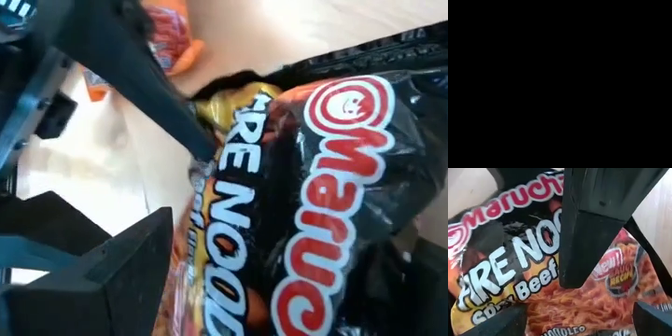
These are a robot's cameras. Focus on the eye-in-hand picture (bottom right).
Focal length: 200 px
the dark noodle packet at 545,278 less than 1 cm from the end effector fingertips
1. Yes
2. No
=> 2.
